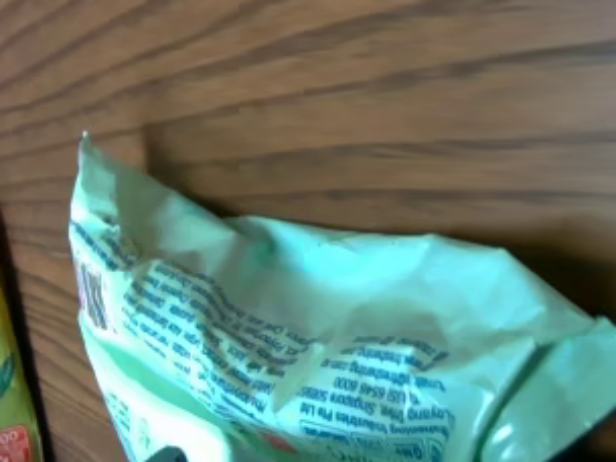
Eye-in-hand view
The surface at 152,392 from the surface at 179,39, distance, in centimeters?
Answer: Roughly 7.5 cm.
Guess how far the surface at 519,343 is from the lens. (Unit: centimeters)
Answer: Roughly 8.1 cm.
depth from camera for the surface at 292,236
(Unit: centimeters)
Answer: Roughly 12.3 cm.
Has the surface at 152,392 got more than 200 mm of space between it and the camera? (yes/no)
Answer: No.
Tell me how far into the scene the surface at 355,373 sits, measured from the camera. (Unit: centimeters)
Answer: Roughly 9.2 cm.
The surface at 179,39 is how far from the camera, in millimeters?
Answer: Roughly 146 mm.
